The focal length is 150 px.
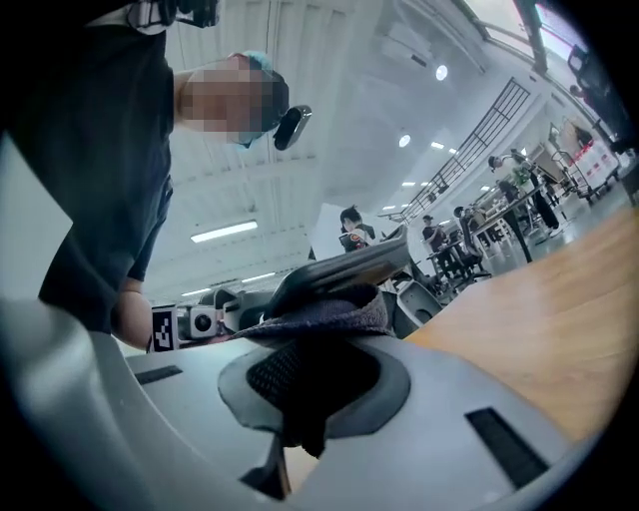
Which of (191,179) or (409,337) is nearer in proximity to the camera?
(409,337)

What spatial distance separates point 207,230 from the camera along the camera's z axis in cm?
251.4

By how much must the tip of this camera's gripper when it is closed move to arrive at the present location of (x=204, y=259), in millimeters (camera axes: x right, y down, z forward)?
(-3026, 164, 3276)

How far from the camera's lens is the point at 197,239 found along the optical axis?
2.17 m

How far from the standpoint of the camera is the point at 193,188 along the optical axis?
1566mm

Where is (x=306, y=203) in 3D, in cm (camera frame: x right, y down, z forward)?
(-27.5, -96.9, 290.4)

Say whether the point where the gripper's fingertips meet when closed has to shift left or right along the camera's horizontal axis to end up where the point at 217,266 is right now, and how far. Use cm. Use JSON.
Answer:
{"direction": "left", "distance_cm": 305.2}

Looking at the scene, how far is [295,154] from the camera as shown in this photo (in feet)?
6.13

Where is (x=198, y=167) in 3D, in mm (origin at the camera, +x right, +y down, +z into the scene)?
(-1527, -1064, 1436)

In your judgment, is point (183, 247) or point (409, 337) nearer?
point (409, 337)

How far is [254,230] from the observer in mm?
3132

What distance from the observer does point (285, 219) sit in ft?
10.46

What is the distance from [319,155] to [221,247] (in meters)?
2.93

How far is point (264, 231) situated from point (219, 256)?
1.53m

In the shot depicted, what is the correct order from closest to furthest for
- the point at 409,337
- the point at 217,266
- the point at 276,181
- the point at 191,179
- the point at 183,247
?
the point at 409,337
the point at 191,179
the point at 276,181
the point at 183,247
the point at 217,266

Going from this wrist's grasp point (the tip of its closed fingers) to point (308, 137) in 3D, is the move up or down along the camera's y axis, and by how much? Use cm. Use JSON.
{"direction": "up", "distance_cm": 155.2}

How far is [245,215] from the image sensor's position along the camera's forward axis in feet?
8.59

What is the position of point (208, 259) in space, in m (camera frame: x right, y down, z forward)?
(-2.942, 0.218, 3.438)

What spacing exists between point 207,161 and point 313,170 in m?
1.42

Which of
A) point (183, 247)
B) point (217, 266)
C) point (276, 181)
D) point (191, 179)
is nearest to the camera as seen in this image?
point (191, 179)

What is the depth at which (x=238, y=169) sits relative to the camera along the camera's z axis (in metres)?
1.74

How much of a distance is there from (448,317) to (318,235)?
10.981ft

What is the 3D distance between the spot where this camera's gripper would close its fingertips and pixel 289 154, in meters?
2.26

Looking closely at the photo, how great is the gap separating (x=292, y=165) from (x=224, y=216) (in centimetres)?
152.9

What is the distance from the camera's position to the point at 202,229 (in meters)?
2.44

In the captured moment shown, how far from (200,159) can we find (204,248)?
2.25m
